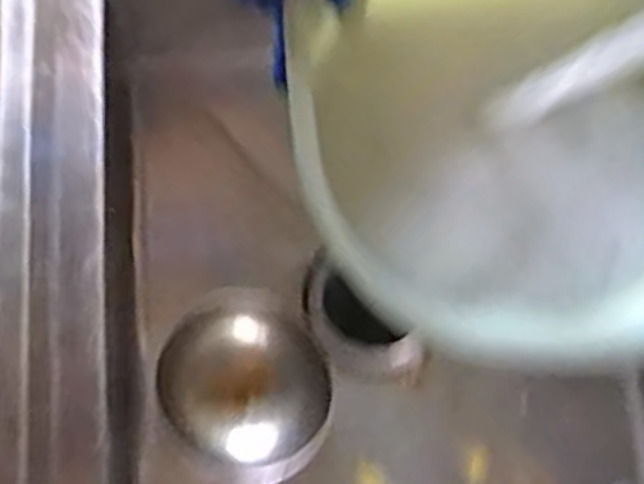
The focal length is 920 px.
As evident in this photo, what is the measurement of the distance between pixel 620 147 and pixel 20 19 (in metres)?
0.382

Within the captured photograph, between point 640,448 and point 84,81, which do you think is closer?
point 84,81

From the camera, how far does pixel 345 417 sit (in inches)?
30.05

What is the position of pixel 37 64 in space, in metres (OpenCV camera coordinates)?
(-0.191, -0.120, 0.595)

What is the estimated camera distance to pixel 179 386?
0.688 m

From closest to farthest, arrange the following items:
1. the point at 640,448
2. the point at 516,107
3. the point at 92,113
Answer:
the point at 516,107 → the point at 92,113 → the point at 640,448

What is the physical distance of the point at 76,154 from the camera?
0.587 meters

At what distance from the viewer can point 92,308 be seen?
0.565m

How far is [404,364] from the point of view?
0.749 metres

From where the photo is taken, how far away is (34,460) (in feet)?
1.744

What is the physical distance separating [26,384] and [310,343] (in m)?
0.254

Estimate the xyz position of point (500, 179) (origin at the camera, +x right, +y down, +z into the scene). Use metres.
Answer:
(0.091, -0.033, 0.505)

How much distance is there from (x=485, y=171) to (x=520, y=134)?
0.026 m

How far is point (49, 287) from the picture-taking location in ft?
1.835

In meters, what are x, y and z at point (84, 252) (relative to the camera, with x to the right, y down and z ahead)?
(-0.152, 0.007, 0.574)

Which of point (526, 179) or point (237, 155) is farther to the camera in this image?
point (237, 155)

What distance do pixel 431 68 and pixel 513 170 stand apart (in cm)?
8.4

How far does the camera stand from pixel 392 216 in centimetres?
51.5

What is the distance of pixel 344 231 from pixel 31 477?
25.7 cm

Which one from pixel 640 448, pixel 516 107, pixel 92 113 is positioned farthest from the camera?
pixel 640 448

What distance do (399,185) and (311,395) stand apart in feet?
0.843

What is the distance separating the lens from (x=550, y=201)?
1.675ft
